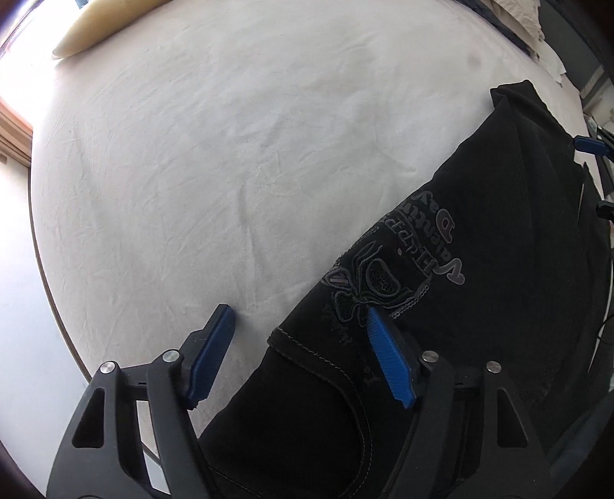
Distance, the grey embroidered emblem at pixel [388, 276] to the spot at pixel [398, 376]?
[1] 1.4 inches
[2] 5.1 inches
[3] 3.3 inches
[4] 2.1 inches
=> 4
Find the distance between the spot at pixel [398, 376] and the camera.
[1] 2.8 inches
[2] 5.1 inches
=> 1
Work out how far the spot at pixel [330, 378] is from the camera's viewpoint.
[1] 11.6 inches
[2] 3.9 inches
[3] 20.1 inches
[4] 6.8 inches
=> 2
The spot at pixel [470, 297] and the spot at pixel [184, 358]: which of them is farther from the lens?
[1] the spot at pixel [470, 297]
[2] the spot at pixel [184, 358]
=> 1
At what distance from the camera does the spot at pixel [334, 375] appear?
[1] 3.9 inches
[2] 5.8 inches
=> 1
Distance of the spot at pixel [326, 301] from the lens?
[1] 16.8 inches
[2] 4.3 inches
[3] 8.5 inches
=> 2
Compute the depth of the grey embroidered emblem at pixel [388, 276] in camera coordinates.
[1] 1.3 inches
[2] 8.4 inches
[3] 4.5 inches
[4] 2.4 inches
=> 3
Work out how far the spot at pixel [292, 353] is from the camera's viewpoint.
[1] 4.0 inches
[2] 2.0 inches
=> 1
